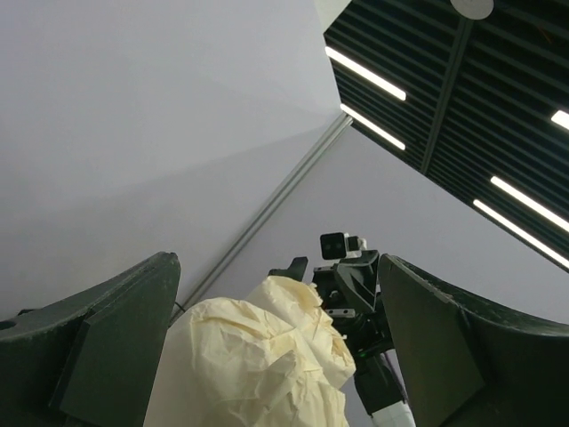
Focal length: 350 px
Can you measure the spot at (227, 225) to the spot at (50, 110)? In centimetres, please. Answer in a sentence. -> The straight-line distance between the spot at (227, 225) and the spot at (50, 110) is 53.9 cm.
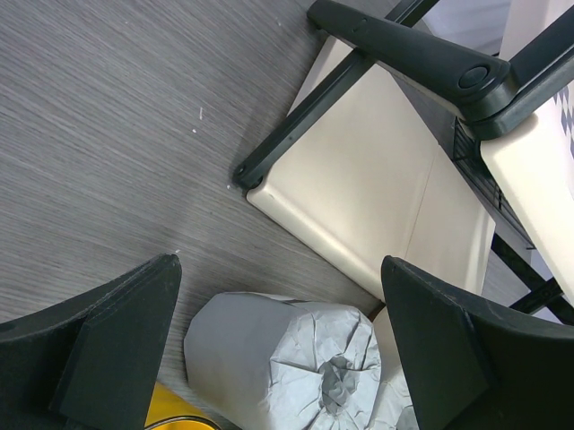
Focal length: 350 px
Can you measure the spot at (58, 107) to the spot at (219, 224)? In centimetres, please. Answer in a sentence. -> The straight-line distance between the spot at (58, 107) and the spot at (219, 224) is 14.3 cm.
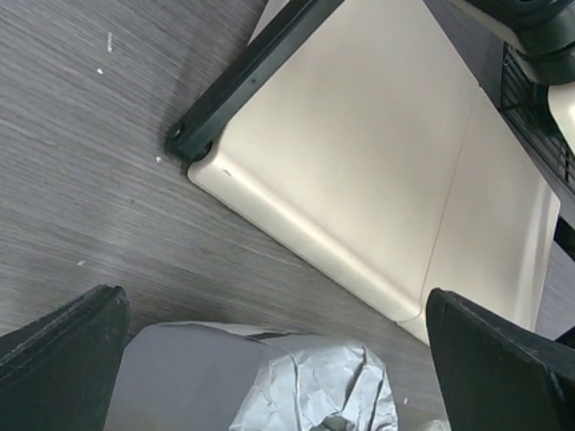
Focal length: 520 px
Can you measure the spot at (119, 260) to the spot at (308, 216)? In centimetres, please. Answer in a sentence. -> The straight-line distance between the spot at (119, 260) and the spot at (308, 216) is 12.2 cm.
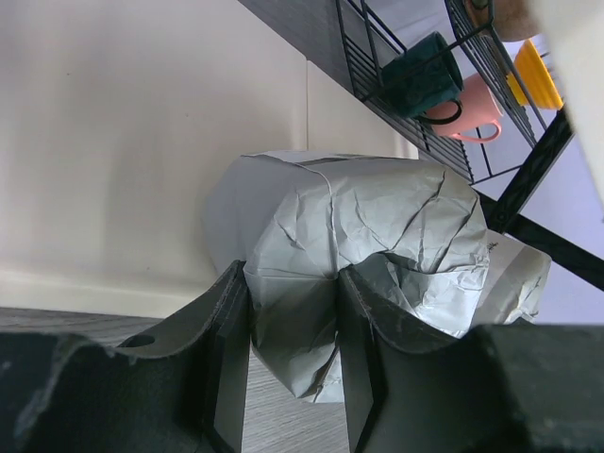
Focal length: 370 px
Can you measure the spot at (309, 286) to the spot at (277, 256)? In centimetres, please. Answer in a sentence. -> The straight-line distance between the spot at (309, 286) and the spot at (277, 256) is 1.6 cm.
